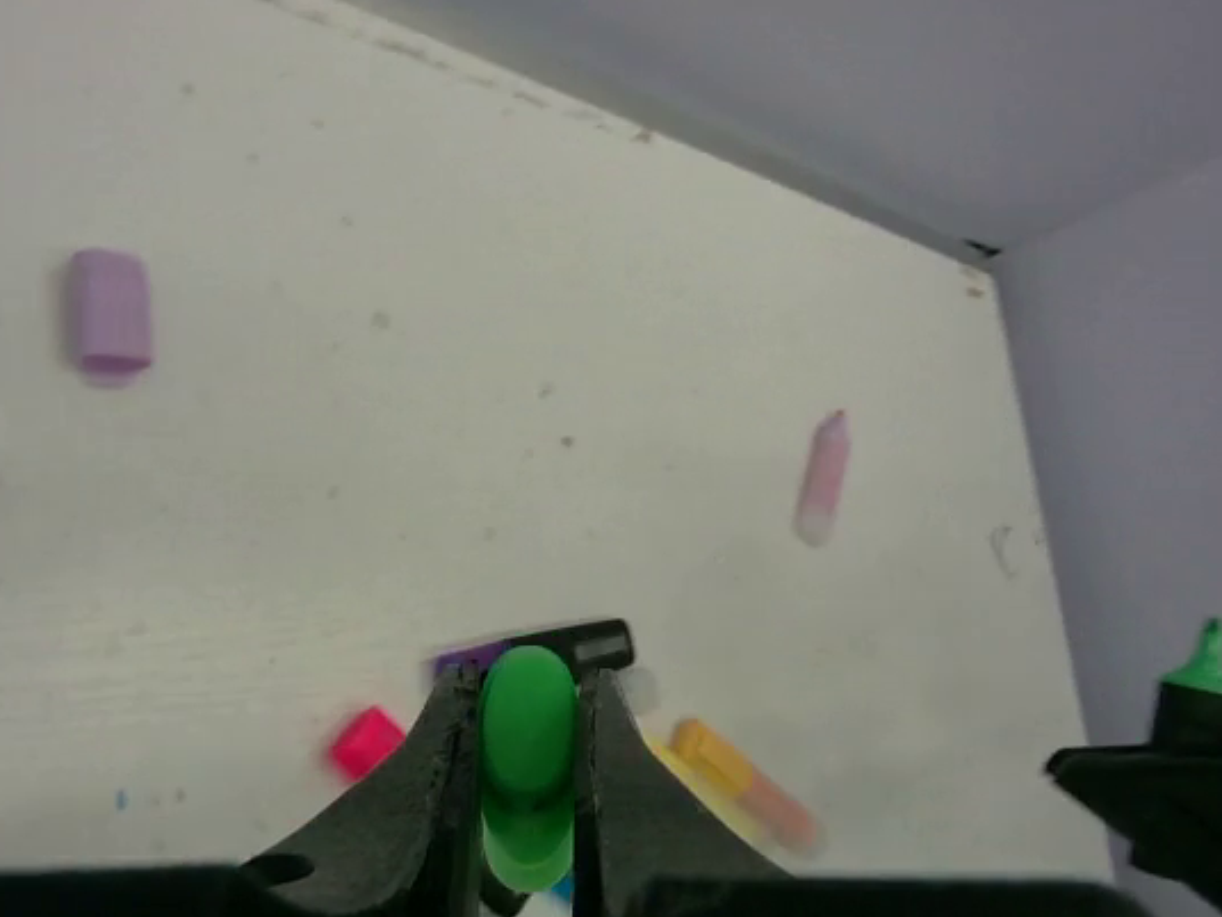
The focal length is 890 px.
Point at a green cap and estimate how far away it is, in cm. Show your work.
Pixel: (530, 696)
Endpoints: (528, 646), (528, 890)
Apparent span = 890 - 646 = 244 px
Real span ≈ 3.5 cm
Depth = focal length · real span / apparent span = 890 · 3.5 / 244 = 12.8 cm
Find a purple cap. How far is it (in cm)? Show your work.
Pixel: (110, 320)
Endpoints: (105, 253), (112, 385)
Apparent span = √((112 - 105)² + (385 - 253)²) = 132 px
Real span ≈ 4.5 cm
Depth = focal length · real span / apparent span = 890 · 4.5 / 132 = 30.3 cm
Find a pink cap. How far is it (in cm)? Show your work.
Pixel: (372, 733)
Endpoints: (340, 766), (389, 718)
Apparent span = √((389 - 340)² + (766 - 718)²) = 69 px
Real span ≈ 2.4 cm
Depth = focal length · real span / apparent span = 890 · 2.4 / 69 = 31.0 cm
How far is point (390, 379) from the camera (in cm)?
38.7
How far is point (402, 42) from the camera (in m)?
0.429
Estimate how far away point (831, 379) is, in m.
0.611
